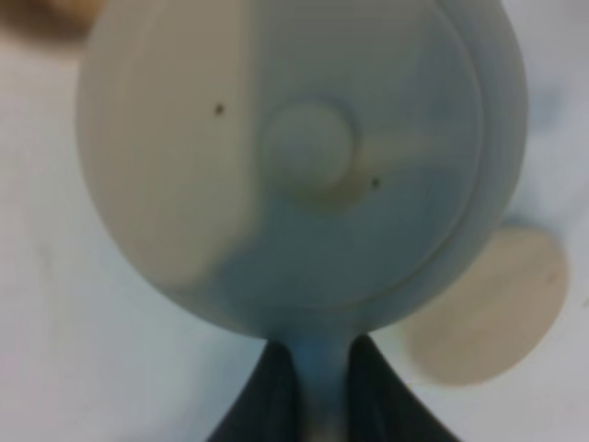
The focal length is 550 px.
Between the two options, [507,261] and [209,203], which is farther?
[507,261]

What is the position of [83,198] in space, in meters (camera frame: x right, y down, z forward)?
(-0.080, -0.010, 0.214)

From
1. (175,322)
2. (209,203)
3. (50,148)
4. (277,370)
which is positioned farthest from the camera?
(175,322)

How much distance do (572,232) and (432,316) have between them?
9.8 cm

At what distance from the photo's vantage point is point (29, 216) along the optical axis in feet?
0.687

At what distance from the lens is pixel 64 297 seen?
0.750 feet

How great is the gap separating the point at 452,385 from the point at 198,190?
0.841 ft

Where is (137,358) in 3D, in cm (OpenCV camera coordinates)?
(-7.1, 6.2, 25.7)

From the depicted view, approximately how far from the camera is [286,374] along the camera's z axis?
0.099 metres

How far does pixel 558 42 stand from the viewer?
26.6 centimetres

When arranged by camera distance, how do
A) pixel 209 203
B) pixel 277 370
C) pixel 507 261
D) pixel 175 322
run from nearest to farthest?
1. pixel 277 370
2. pixel 209 203
3. pixel 175 322
4. pixel 507 261

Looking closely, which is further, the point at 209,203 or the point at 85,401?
the point at 85,401

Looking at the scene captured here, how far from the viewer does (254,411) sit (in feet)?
0.288

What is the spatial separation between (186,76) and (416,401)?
0.108 metres

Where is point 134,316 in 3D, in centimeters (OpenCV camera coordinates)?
(-7.0, 4.0, 24.6)

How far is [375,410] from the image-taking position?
8.6 cm

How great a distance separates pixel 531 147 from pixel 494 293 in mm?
87

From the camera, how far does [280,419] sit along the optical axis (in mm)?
86

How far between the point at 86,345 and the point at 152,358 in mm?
31

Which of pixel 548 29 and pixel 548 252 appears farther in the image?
pixel 548 252

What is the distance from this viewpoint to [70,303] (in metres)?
0.231

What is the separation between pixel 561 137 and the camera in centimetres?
29.2

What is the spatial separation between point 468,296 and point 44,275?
0.220m
